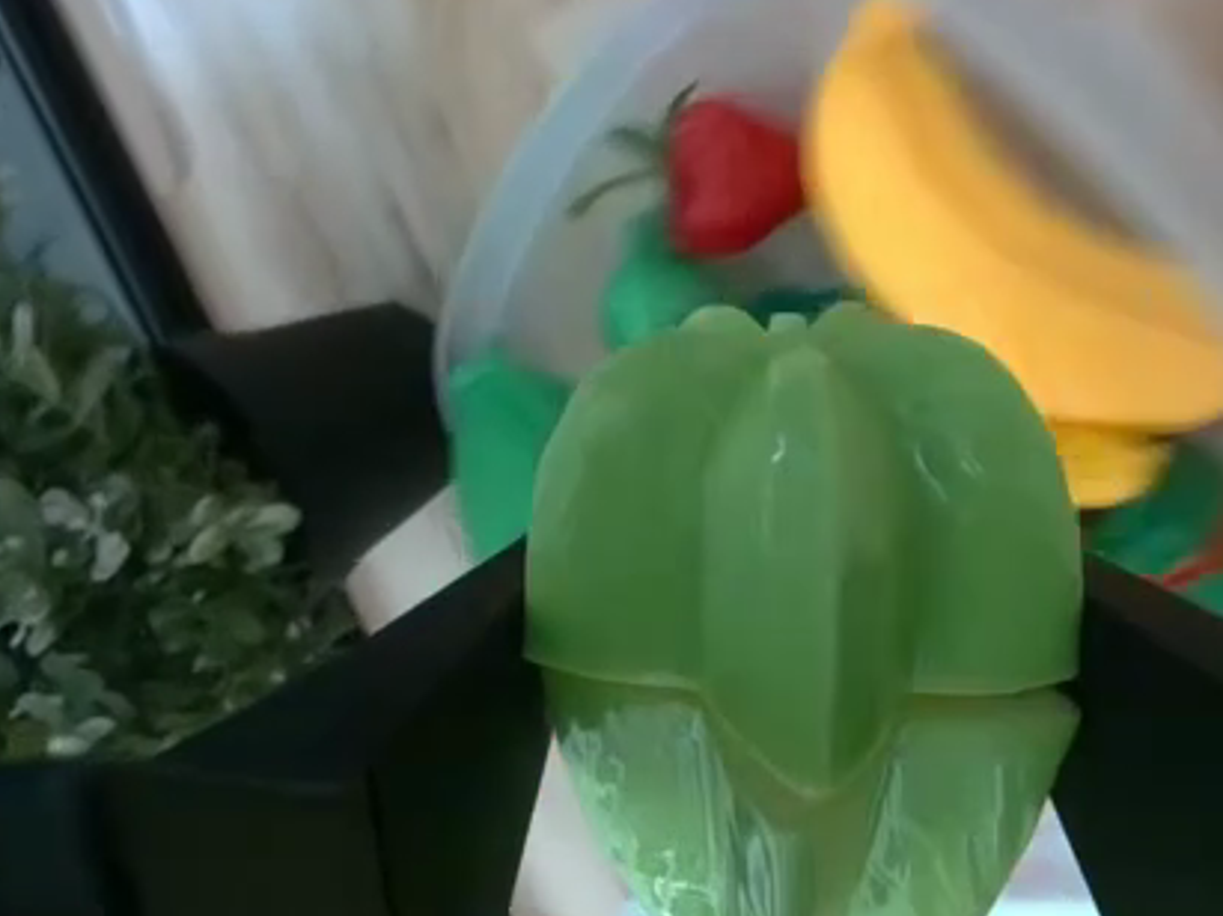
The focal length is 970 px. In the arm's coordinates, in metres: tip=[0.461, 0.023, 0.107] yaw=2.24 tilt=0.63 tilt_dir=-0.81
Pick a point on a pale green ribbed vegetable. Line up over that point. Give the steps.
Pale green ribbed vegetable: pixel (801, 575)
Spot straight below the gripper: (774, 573)
Error right in the image ~ 0.014 m
Error up in the image ~ 0.014 m
Image right, in the arm's axes = (cos(yaw), sin(yaw)) = (cos(2.24), sin(2.24)) = (-0.620, 0.784)
Image up, in the arm's axes = (-sin(yaw), cos(yaw)) = (-0.784, -0.620)
Move = error right * image right + error up * image up = 0.014 * (-0.620, 0.784) + 0.014 * (-0.784, -0.620) = (-0.020, 0.002) m
Goal = tip + move = (0.461, 0.023) + (-0.020, 0.002) = (0.441, 0.025) m
Distance to move = sqrt((-0.020)**2 + 0.002**2) = 0.02010 m
Lined up to begin with (within 0.02 m)? 0.02010 >= 0.02, so no
